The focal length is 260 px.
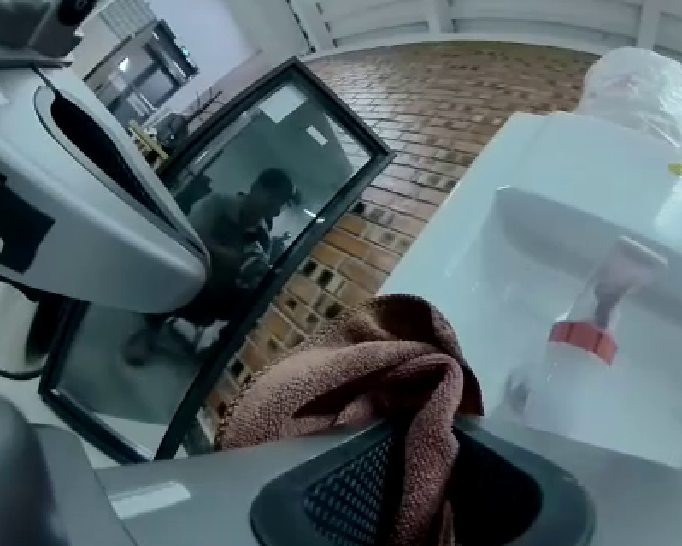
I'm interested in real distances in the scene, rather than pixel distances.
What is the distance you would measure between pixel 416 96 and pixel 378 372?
1.324 metres

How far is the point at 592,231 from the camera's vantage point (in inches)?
3.44

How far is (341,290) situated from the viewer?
0.686 meters

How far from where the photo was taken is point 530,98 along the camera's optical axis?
718 millimetres

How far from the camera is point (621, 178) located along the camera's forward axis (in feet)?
0.271

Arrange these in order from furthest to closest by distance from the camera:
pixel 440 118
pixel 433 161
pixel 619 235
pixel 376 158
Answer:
pixel 440 118
pixel 433 161
pixel 376 158
pixel 619 235

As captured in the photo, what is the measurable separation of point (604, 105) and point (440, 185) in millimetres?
538

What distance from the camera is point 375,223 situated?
2.440ft

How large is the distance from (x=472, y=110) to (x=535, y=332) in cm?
105.1

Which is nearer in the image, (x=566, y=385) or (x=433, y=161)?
(x=566, y=385)

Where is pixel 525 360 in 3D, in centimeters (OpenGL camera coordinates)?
(8.9, -4.4, -10.1)

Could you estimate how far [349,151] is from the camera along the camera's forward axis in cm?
63.8

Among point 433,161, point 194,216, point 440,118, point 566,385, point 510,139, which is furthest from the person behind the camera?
point 440,118

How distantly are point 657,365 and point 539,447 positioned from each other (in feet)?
0.318

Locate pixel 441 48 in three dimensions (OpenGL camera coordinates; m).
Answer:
(0.536, 1.479, -1.300)

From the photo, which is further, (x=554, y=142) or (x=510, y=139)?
(x=510, y=139)

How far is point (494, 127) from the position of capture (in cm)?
71.8

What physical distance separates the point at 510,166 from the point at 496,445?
0.145 m

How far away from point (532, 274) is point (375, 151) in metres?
0.609

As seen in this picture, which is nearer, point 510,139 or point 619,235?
point 619,235

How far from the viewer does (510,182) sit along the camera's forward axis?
0.389 ft

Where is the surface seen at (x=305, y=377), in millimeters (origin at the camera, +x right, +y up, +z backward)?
(-16, -42, -104)

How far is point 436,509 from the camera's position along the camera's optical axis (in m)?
0.061
